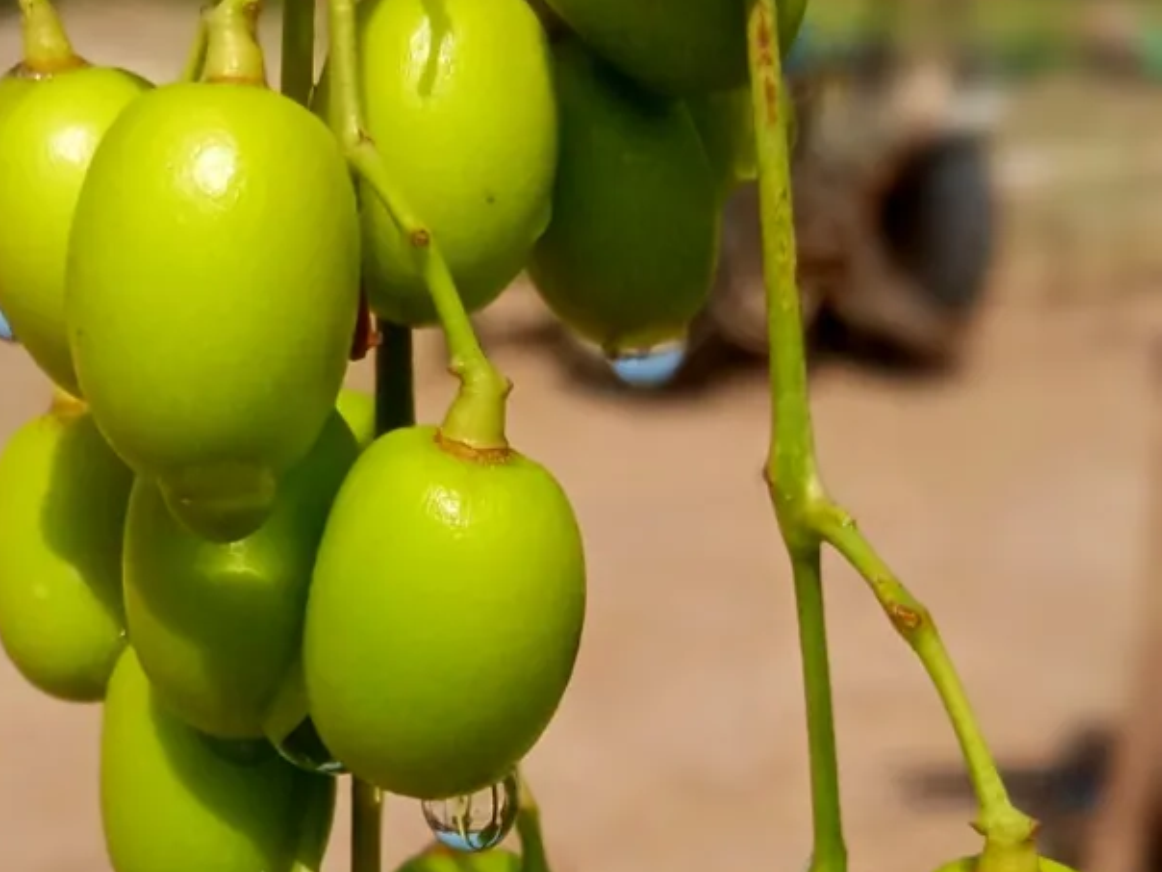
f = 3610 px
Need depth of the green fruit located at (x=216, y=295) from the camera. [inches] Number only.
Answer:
6.8
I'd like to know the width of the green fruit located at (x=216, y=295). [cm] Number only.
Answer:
1.4
